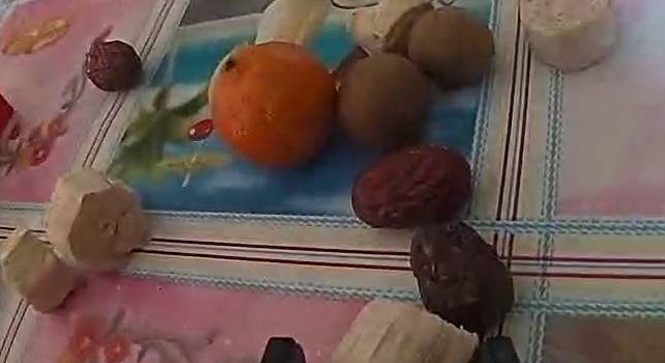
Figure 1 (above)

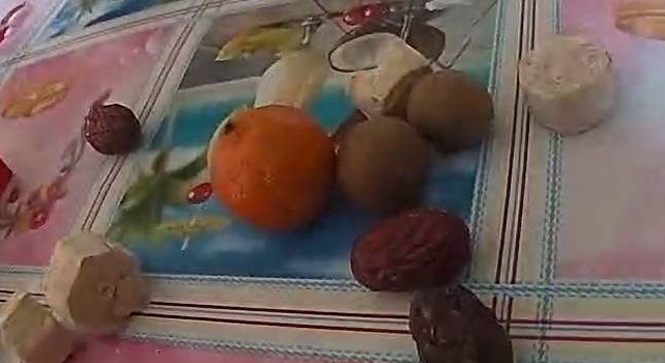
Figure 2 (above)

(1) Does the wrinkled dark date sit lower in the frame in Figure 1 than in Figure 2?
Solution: No.
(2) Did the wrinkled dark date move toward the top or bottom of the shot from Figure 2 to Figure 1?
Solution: Top.
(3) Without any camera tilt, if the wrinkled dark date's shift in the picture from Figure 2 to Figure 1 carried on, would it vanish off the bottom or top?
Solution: Top.
